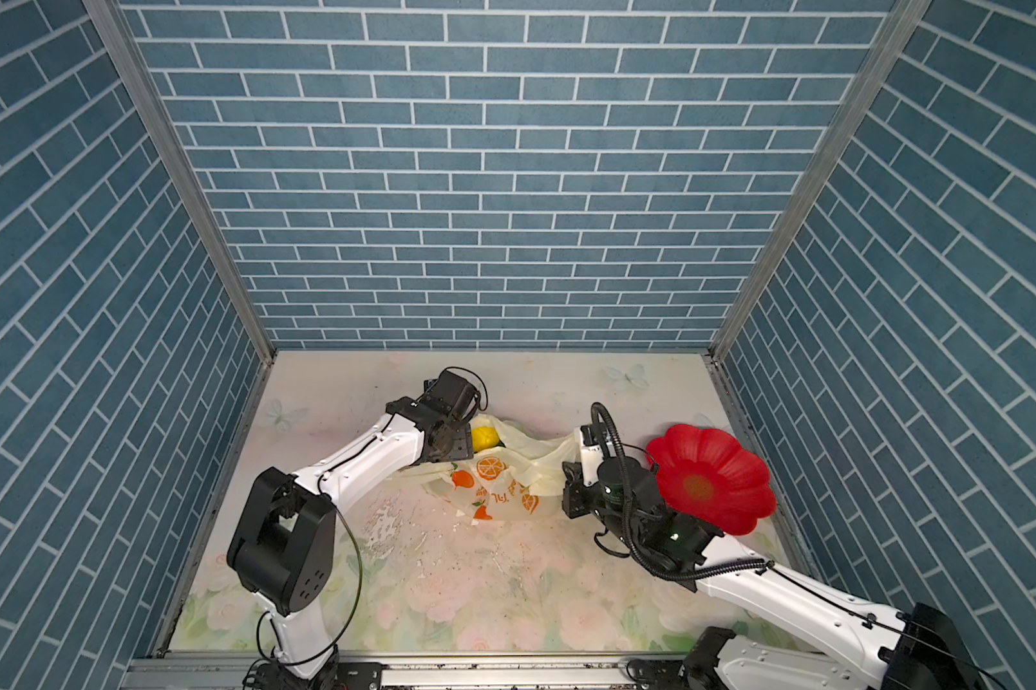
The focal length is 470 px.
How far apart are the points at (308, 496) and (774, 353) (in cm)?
103.4
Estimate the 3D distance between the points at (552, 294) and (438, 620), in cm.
74.6
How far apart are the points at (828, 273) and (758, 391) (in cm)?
31.4
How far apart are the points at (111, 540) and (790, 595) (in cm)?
91.9
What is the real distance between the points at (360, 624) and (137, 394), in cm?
54.2
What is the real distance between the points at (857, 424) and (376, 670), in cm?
91.7
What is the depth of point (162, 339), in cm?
85.5
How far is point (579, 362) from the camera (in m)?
1.226
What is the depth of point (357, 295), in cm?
113.2
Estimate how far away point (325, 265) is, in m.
1.073
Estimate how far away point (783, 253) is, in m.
1.021
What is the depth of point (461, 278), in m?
1.096
